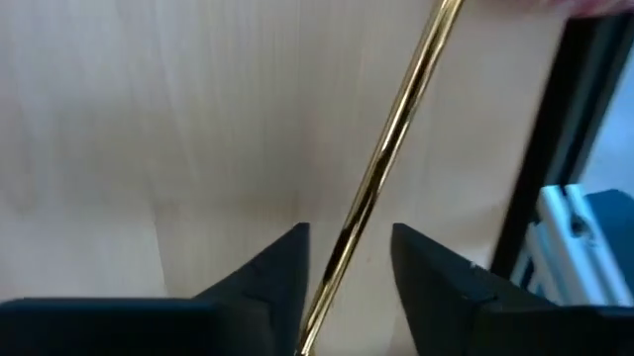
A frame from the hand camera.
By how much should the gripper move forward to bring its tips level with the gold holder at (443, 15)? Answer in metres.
Approximately 0.015 m.
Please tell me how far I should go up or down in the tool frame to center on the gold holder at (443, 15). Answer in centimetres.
Up 7.0 cm.
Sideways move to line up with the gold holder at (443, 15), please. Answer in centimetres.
Right 2.9 cm.
